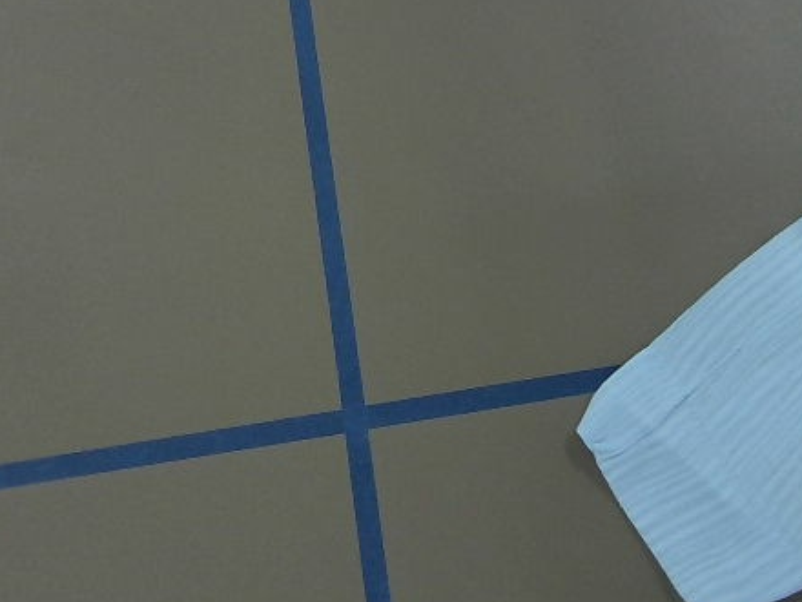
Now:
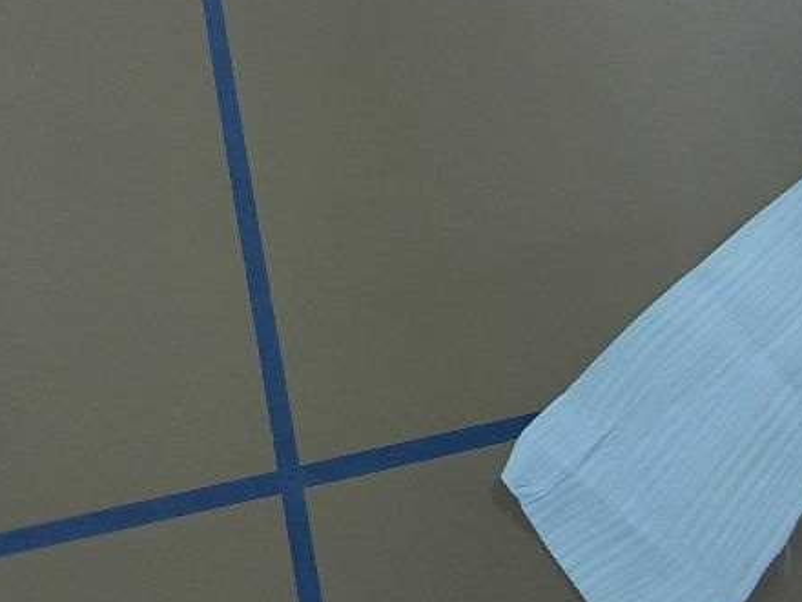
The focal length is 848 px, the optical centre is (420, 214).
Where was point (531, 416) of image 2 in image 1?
[611, 369]
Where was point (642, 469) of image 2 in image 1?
[727, 432]
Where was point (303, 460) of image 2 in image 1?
[369, 400]
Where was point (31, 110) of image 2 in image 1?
[95, 19]
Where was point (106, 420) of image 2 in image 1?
[166, 347]
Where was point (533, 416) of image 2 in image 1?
[613, 369]
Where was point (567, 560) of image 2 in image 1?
[642, 521]
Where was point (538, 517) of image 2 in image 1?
[614, 474]
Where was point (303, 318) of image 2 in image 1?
[374, 252]
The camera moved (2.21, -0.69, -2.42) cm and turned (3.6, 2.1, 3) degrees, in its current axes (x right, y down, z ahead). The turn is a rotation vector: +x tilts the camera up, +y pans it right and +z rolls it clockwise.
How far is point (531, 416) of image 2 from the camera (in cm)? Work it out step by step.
Match in image 1: (611, 369)
Lens distortion: small
With the camera's turn undone = (611, 369) rotated by (-3.6, -2.1, -3) degrees = (590, 414)
Shift in x = 590 - 531 = 59 px
Pixels from centre = 590 - 420 = 170 px
Depth = (focal length · move right - pixels from centre · move ahead) / shift = (848 · 2.21 - 170 · (-2.42)) / 59 = (1874.08 - (-411.4)) / 59 = 2285.48 / 59 = 38.7 cm
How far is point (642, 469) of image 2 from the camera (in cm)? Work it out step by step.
Match in image 1: (727, 432)
Lens distortion: small
With the camera's turn undone = (727, 432) rotated by (-3.6, -2.1, -3) degrees = (710, 471)
Shift in x = 710 - 642 = 68 px
Pixels from centre = 710 - 420 = 290 px
Depth = (focal length · move right - pixels from centre · move ahead) / shift = (848 · 2.21 - 290 · (-2.42)) / 68 = (1874.08 - (-701.8)) / 68 = 2575.88 / 68 = 37.9 cm
